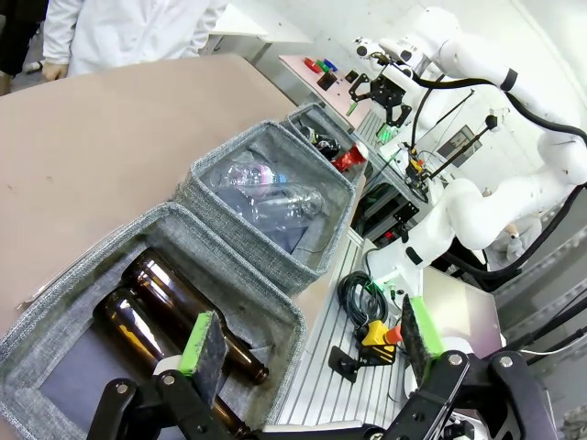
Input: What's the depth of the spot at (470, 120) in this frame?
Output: 103.8 inches
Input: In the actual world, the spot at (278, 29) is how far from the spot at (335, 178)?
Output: 80.9 inches
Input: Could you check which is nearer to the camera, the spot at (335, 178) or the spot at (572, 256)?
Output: the spot at (335, 178)
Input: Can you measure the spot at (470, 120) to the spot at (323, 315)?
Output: 106.2 inches
